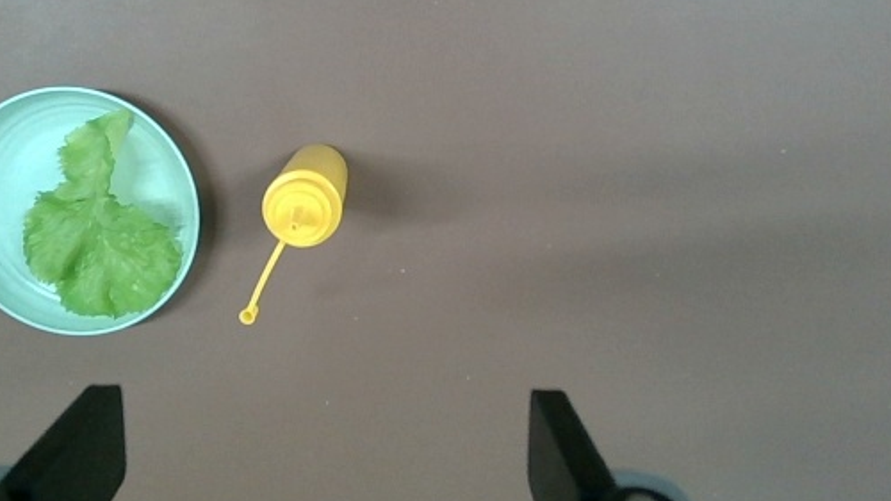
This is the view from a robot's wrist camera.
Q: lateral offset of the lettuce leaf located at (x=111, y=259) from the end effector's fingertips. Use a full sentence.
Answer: In the left-right direction, the lettuce leaf located at (x=111, y=259) is displaced from the claw by 7.8 inches to the left.
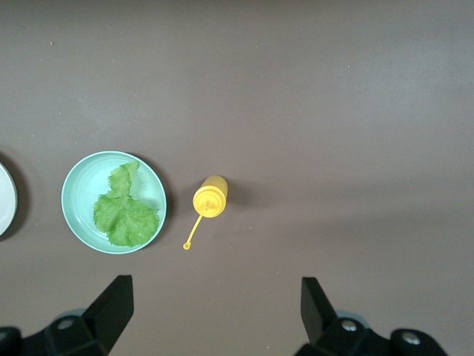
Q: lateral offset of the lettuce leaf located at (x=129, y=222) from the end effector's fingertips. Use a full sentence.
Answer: In the left-right direction, the lettuce leaf located at (x=129, y=222) is displaced from the claw by 7.8 inches to the left.
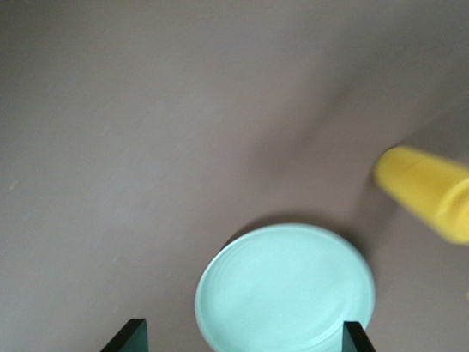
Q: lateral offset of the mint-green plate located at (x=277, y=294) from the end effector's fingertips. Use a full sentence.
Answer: In the left-right direction, the mint-green plate located at (x=277, y=294) is displaced from the claw by 0.8 inches to the right.
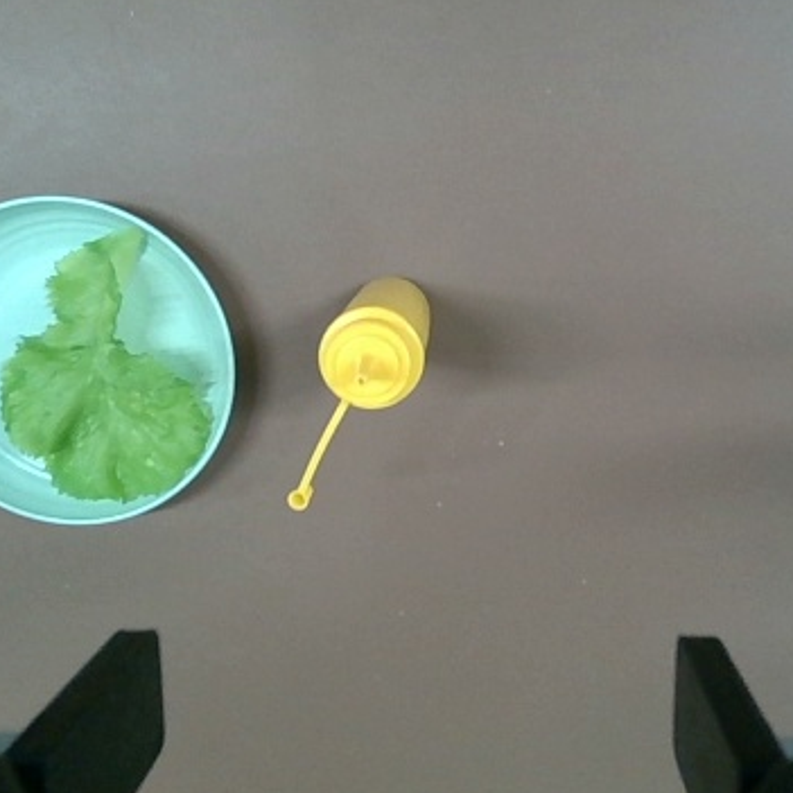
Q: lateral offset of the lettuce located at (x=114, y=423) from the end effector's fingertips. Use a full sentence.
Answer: In the left-right direction, the lettuce located at (x=114, y=423) is displaced from the claw by 8.3 inches to the left.
